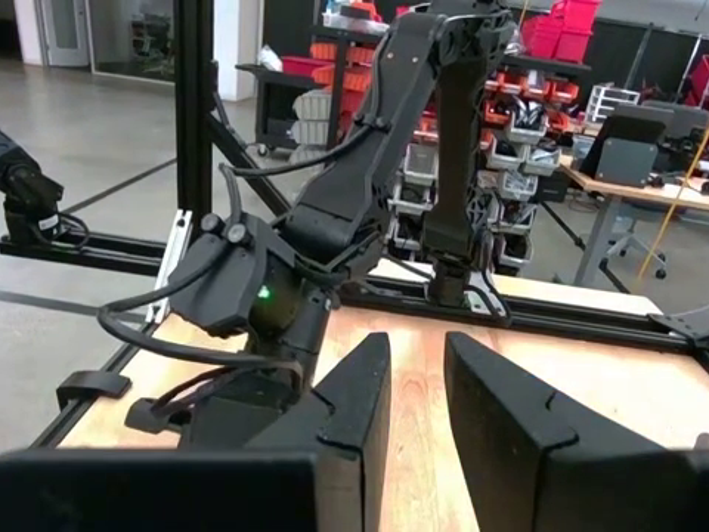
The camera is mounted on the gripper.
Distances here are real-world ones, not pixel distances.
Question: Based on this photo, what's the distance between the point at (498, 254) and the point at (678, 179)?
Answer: 0.93 m.

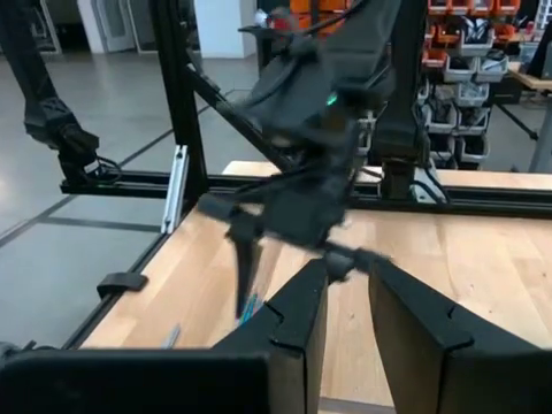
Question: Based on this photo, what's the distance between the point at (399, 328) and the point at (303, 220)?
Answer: 0.22 m.

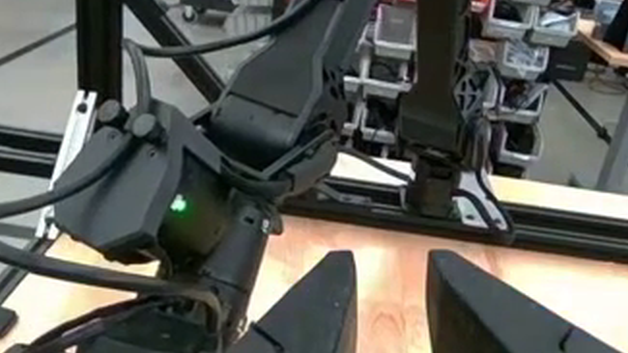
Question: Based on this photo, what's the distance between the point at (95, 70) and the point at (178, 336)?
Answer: 0.39 m.

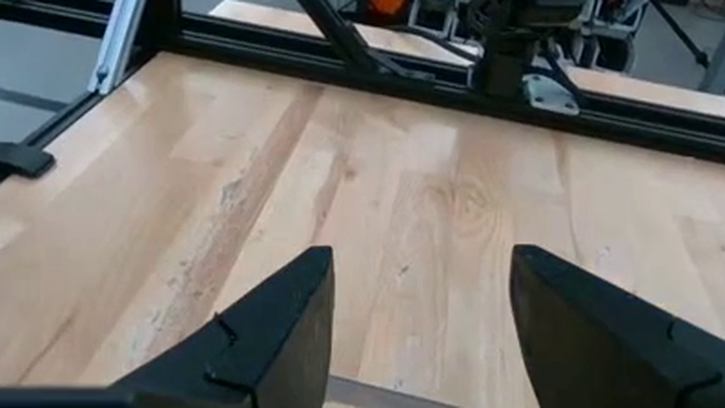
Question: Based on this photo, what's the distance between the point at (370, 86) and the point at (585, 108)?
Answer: 0.22 m.

